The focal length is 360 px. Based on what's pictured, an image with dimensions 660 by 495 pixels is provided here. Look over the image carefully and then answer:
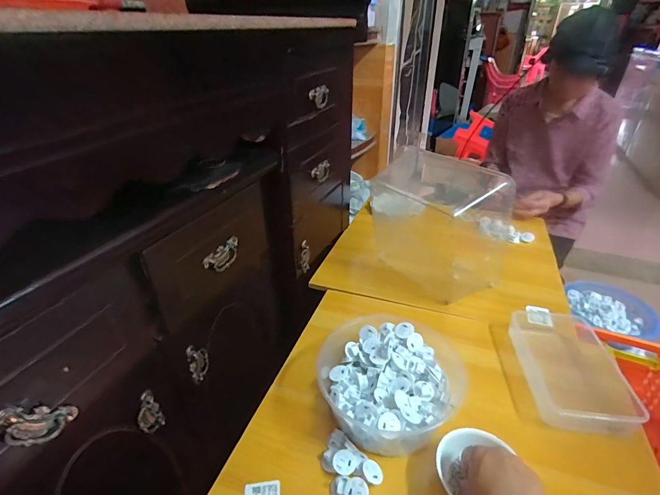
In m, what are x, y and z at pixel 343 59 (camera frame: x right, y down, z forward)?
(0.033, -0.441, 0.847)

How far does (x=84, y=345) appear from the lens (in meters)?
0.444

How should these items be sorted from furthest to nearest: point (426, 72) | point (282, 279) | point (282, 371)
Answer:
point (426, 72), point (282, 279), point (282, 371)

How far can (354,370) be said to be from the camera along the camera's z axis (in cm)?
62.1

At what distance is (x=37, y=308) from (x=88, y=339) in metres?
0.089

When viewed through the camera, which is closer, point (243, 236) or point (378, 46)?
point (243, 236)

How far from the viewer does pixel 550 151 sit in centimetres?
122.8

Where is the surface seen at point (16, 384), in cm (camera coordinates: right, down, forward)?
(-32.5, 14.2, 37.5)

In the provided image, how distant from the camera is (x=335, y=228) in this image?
1.124 metres

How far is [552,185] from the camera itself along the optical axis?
4.103 ft

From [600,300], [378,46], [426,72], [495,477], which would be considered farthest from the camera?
[426,72]

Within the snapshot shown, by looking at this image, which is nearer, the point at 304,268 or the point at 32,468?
the point at 32,468

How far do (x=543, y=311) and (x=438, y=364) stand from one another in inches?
13.92

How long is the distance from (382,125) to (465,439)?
4.991ft

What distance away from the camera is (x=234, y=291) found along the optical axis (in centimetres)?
71.0

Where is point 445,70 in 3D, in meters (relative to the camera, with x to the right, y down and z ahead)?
(0.818, -1.250, 2.557)

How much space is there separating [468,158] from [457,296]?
1.832 metres

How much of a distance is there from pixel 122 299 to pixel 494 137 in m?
1.348

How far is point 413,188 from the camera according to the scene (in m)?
2.570

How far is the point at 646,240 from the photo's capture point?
82.08 inches

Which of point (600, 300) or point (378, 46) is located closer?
point (600, 300)

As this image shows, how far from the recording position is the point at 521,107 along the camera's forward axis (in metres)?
1.274

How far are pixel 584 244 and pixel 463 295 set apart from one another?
1807 millimetres
